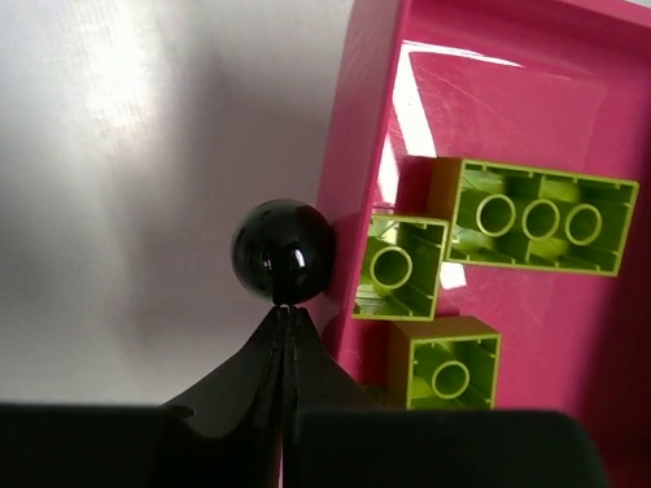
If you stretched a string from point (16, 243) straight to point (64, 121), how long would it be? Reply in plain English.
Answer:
approx 5.6 cm
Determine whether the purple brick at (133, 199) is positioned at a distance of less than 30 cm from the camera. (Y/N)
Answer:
I can't answer that: there isn't a purple brick in the photo.
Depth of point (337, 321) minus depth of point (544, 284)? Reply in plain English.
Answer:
-4.8 cm.
